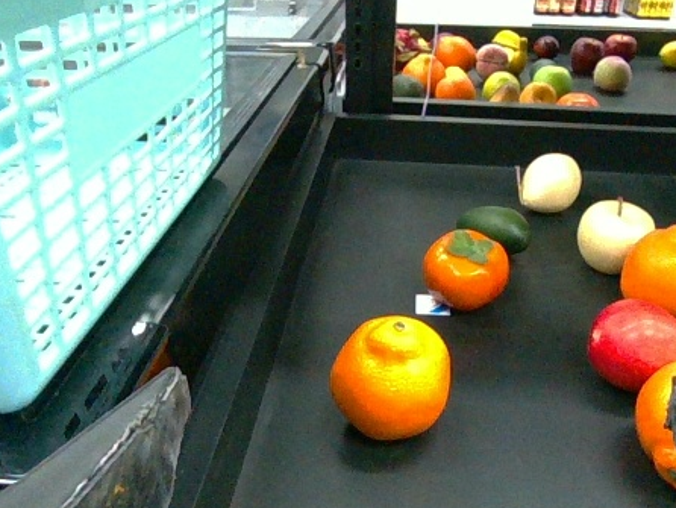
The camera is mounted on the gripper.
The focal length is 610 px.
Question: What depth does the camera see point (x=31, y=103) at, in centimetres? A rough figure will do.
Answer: ~26 cm

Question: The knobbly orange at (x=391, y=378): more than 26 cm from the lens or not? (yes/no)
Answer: yes

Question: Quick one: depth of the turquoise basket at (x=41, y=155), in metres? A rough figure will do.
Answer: ~0.27 m

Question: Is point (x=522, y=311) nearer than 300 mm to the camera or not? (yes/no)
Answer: no

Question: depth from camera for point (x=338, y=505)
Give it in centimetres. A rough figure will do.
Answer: ~44 cm

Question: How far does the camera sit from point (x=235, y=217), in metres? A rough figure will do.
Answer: ~0.51 m

